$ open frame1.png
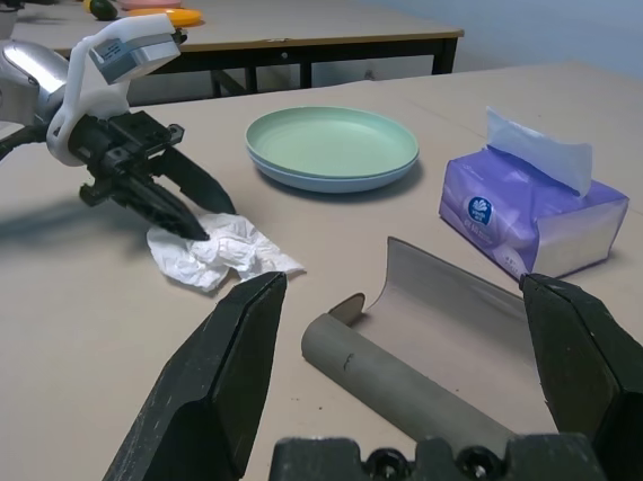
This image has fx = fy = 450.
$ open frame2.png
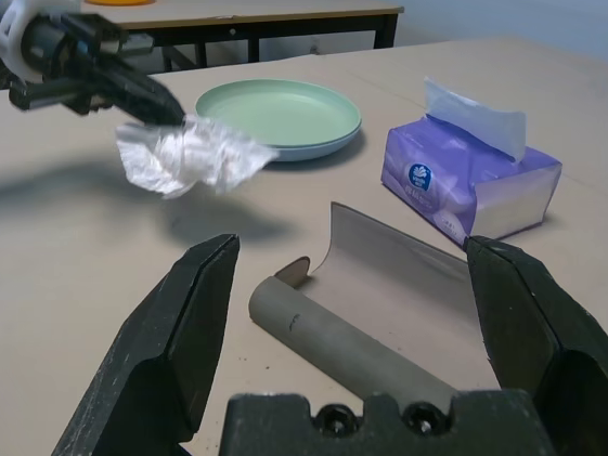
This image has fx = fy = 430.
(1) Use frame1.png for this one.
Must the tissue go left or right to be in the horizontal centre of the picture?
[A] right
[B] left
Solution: [B] left
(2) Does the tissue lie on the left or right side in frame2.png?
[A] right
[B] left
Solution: [B] left
